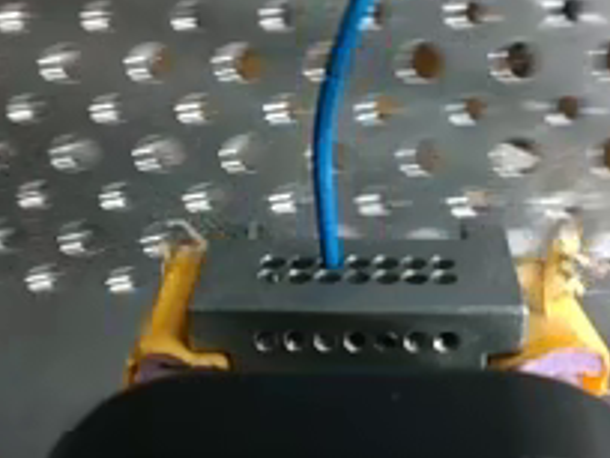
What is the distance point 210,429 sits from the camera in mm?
80

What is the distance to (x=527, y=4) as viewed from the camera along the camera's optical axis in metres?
0.183

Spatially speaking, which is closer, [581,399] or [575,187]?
[581,399]

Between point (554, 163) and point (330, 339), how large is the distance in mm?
92

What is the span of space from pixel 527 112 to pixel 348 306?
0.300ft

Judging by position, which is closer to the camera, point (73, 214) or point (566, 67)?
point (566, 67)

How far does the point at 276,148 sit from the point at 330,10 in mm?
32

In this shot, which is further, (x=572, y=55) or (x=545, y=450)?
(x=572, y=55)

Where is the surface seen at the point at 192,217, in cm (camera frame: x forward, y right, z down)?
(20.7, -2.6, -0.3)

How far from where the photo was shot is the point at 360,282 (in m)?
0.120

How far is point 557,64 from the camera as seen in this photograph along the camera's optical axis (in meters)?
0.185

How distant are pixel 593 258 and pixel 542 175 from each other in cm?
2.1

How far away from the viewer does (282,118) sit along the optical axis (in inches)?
7.82

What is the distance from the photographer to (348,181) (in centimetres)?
19.8

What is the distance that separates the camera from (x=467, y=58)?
0.188m

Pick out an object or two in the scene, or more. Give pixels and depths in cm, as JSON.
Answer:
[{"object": "dark connector", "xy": [345, 276], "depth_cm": 12.0}]

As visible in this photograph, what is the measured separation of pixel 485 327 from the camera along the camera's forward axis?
0.368 feet

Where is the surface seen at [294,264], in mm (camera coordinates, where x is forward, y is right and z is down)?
(124, -1, 5)
